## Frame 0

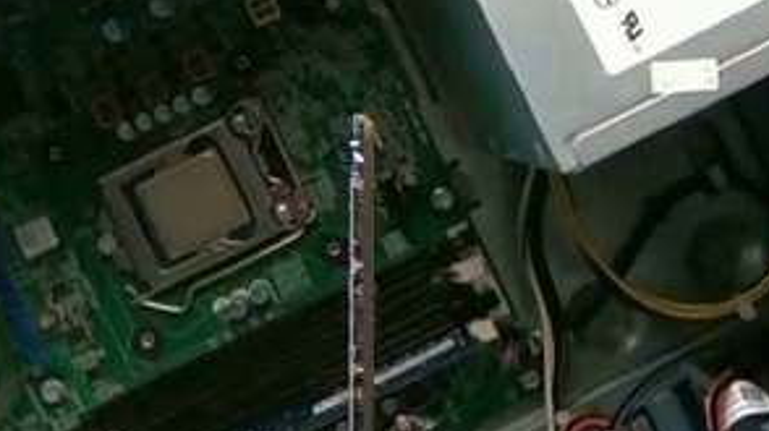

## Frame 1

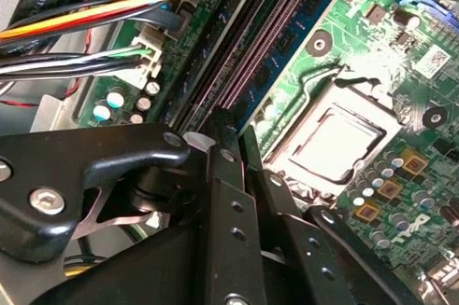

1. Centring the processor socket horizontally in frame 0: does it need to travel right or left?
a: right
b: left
a
